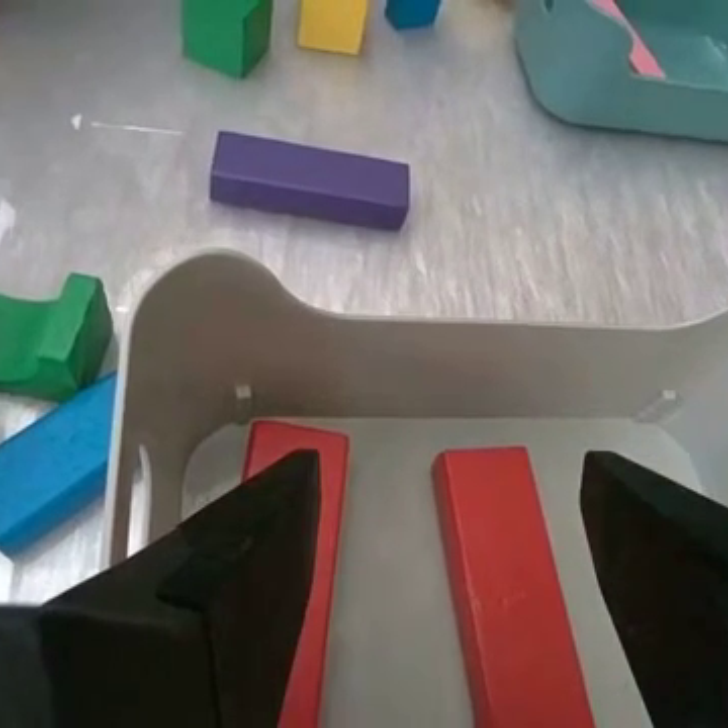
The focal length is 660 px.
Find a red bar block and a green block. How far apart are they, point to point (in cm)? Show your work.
Red bar block: at (512, 615), depth: about 18.2 cm
Green block: at (17, 344), depth: about 19.7 cm
Difference across the image: about 16.5 cm
Depth difference = 19.7 - 18.2 = 1.5 cm
Straight-line distance = sqrt(difference across the image^2 + depth difference^2) = sqrt(16.5^2 + 1.5^2) = 16.6 cm
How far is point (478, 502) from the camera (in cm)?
19.6
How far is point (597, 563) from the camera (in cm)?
9.8
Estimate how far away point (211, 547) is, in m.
0.07
